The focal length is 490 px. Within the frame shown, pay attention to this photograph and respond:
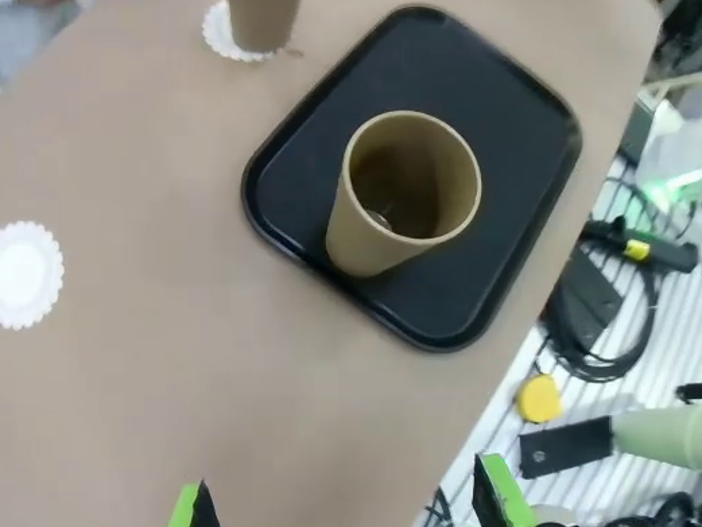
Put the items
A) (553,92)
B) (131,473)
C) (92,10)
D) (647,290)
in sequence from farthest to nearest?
(647,290), (553,92), (92,10), (131,473)

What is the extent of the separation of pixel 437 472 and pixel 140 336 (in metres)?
0.281

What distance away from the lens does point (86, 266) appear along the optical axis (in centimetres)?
37.5

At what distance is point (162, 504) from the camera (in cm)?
35.0

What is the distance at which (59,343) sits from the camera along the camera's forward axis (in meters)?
0.358

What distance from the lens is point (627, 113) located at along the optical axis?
0.541 metres

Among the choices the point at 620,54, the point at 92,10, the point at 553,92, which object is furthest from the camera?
the point at 620,54

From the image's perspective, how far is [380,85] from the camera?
0.463m

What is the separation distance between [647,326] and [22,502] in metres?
0.819

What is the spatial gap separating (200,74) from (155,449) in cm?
34.0

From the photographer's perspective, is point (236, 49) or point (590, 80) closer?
point (236, 49)

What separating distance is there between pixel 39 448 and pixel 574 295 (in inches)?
25.15

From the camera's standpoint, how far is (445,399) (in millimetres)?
416

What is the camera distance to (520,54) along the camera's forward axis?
0.517 m

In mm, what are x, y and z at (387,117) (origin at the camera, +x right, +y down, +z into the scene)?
(22, -88, 286)

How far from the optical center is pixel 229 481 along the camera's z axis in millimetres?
366

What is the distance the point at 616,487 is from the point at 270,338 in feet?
1.845

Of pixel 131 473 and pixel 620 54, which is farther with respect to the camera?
pixel 620 54

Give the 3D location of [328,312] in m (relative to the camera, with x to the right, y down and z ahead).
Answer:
(-0.019, 0.041, 0.412)

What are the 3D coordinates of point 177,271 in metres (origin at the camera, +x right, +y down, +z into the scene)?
(-0.145, 0.006, 0.391)

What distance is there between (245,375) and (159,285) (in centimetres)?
10.4

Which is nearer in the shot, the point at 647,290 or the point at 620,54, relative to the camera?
the point at 620,54

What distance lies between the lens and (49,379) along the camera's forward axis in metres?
0.350
